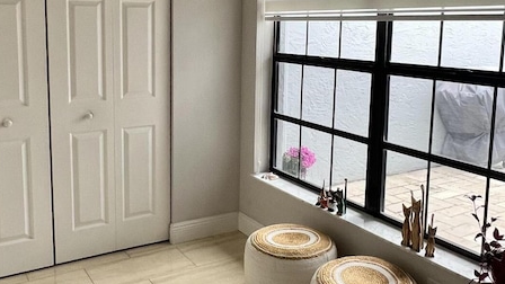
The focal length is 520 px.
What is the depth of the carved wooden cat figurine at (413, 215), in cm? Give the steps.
Edges: (421, 185), (420, 252)
Physical size ≈ 30.6 cm
Size in the image = √((421 - 420)² + (252 - 185)²) = 67 px
Depth = focal length × physical size / size in the image = 520 × 30.6 / 67 = 237.5 cm
